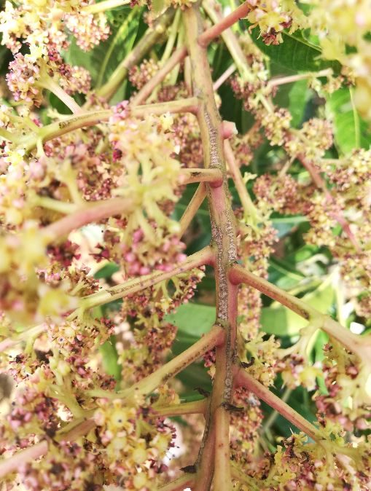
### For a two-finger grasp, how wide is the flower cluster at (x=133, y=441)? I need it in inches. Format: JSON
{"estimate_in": 1}

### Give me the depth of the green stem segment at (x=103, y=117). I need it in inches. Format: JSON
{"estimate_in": 9}

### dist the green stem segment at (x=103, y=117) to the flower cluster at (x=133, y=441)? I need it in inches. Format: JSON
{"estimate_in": 4}

